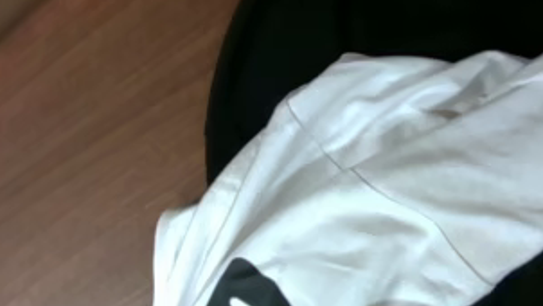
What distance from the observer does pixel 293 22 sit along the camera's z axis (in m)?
0.34

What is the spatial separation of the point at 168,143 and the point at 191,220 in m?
0.07

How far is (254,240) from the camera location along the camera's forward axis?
0.30 meters

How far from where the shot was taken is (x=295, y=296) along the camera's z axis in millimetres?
286

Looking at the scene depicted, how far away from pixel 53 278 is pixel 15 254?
0.120 feet

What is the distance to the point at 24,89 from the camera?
425mm

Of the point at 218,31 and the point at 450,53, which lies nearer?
the point at 450,53

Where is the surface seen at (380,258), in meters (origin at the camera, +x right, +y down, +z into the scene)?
(0.052, 0.049, 0.269)

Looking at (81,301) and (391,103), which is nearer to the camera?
(391,103)

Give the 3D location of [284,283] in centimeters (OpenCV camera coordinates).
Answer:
(0.7, 6.6, 29.1)

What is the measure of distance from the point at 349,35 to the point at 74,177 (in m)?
0.21

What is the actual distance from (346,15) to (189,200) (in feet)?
0.47

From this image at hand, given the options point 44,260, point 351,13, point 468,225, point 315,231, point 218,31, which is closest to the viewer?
point 468,225

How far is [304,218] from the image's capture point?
0.29 meters

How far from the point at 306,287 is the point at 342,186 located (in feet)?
0.17

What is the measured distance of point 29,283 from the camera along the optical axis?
15.91 inches

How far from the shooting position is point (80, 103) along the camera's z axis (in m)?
0.41

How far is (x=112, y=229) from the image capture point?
38.4cm

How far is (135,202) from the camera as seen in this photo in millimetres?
379

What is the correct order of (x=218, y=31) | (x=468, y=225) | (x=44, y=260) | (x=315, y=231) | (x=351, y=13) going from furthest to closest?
(x=44, y=260) → (x=218, y=31) → (x=351, y=13) → (x=315, y=231) → (x=468, y=225)

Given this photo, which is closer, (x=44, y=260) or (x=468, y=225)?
(x=468, y=225)

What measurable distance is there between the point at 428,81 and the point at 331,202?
0.250 ft

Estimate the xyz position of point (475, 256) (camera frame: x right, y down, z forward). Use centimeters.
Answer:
(9.1, 4.6, 25.2)
